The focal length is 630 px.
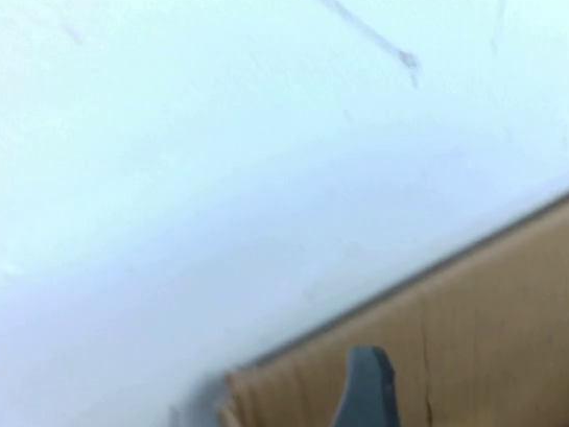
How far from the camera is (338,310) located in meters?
0.253

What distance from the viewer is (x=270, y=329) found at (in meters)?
0.236

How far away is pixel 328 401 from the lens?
25.6 cm

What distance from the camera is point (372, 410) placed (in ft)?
0.283

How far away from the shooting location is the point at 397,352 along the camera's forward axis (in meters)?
0.267

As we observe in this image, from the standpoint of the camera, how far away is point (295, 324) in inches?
9.55

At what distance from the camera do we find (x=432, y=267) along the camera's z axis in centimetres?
27.2

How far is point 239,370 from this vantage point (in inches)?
9.29
